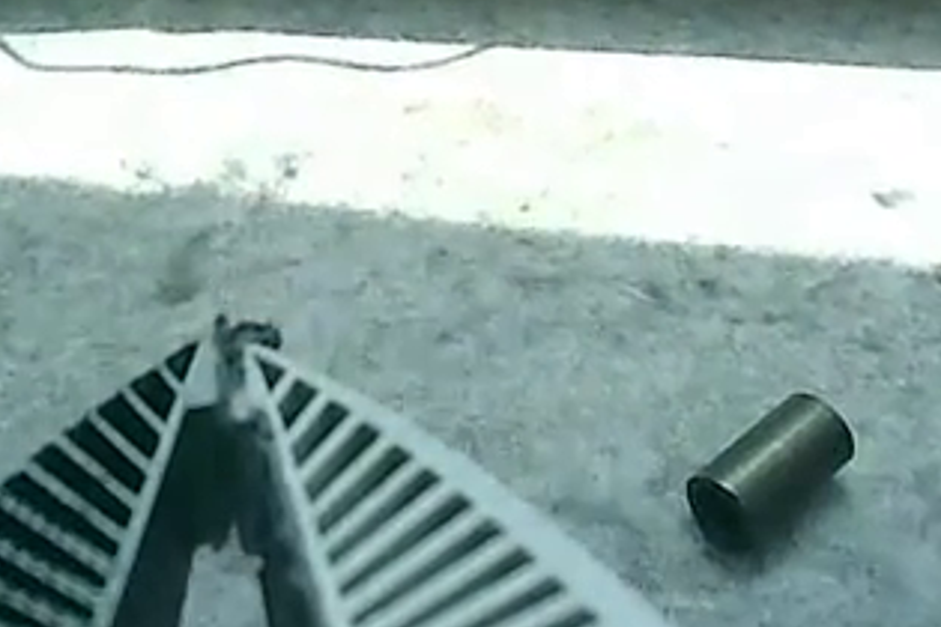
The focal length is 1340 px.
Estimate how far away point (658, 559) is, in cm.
27.9
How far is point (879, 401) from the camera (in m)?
0.31
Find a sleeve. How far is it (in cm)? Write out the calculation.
Position in the image: (769, 473)
Edge pixels: (705, 538), (834, 409)
Size in pixels = sqrt((834 - 705)**2 + (538 - 409)**2) = 182 px
Physical size ~ 3.9 cm
Depth = focal length * physical size / size in pixels = 1340 * 3.9 / 182 = 28.7 cm
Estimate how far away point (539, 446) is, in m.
0.30
